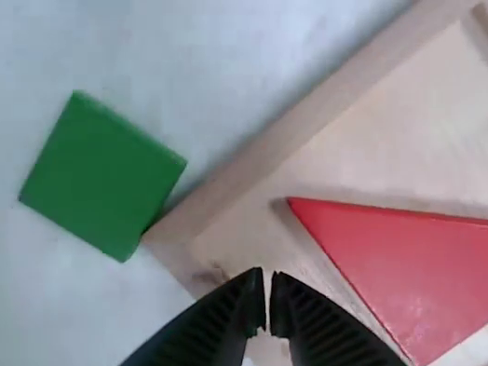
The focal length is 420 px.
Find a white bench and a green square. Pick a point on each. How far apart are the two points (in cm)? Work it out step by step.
White bench: at (39, 353), depth ≈ 14.0 cm
Green square: at (100, 174), depth ≈ 12.6 cm
Difference in the image plane ≈ 6.4 cm
Depth difference = 14.0 − 12.6 = 1.4 cm
Straight-line distance = √(difference in the image plane² + depth difference²) = √(6.4² + 1.4²) = 6.6 cm
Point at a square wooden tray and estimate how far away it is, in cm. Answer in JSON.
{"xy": [301, 130], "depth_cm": 12.4}
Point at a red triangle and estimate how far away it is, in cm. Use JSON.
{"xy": [440, 280], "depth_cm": 13.4}
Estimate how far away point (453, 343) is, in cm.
13.9
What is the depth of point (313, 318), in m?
0.106
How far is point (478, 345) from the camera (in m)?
0.142
